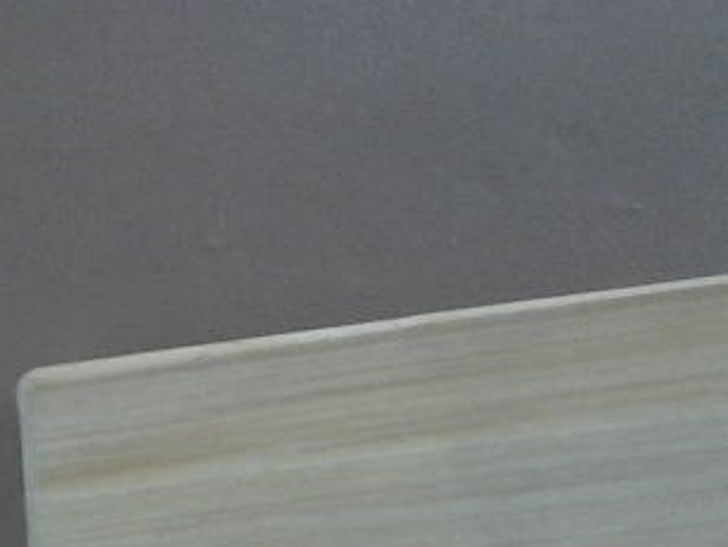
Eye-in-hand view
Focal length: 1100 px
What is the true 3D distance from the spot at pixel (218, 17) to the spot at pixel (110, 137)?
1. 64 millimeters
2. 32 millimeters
2
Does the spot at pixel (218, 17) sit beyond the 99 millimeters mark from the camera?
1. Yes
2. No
1
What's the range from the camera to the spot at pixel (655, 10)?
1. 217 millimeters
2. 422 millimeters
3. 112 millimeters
1
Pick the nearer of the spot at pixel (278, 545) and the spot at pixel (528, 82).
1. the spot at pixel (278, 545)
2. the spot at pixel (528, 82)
1
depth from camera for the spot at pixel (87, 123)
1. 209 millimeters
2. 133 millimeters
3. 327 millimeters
1
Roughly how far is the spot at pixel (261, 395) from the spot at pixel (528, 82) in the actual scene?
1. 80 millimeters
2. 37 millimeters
1
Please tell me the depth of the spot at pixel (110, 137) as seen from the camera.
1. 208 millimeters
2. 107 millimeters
1
